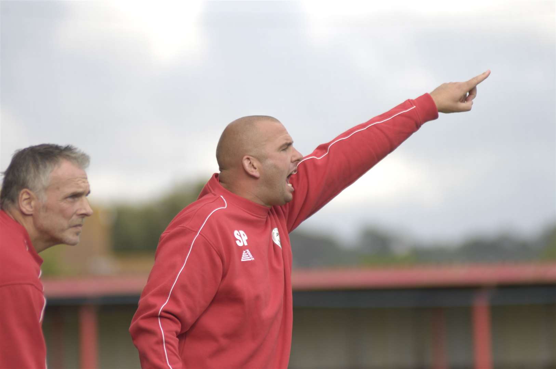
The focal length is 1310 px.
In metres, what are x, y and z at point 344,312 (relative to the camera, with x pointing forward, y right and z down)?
(24.42, 1.25, 2.38)

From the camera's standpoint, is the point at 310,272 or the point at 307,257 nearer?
the point at 310,272

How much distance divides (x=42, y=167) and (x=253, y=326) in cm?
97

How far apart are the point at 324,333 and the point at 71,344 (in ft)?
15.2

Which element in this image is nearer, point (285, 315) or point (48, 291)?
point (285, 315)

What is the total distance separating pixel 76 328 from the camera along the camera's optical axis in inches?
928

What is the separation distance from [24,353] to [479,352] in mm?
16392

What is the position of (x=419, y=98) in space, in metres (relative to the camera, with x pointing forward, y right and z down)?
(6.01, 0.65, -0.39)

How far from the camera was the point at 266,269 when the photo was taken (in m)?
4.98

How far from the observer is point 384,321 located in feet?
80.2

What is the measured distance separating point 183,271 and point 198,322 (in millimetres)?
268

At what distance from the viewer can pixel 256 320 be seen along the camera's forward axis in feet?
15.7

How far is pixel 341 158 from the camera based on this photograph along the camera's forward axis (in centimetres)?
580

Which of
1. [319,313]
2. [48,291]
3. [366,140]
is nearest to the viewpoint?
[366,140]

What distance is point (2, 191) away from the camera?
4.87 m

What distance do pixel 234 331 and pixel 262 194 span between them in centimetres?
69

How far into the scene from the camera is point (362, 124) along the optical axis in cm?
598

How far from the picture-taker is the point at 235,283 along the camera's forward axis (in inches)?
186

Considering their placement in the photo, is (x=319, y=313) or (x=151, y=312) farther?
(x=319, y=313)

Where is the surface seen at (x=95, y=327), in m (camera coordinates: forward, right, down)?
(22.84, -3.19, 2.50)

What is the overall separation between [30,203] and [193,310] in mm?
716

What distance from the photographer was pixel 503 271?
20.3 m

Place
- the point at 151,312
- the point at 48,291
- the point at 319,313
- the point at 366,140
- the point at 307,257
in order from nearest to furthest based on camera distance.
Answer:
1. the point at 151,312
2. the point at 366,140
3. the point at 48,291
4. the point at 319,313
5. the point at 307,257
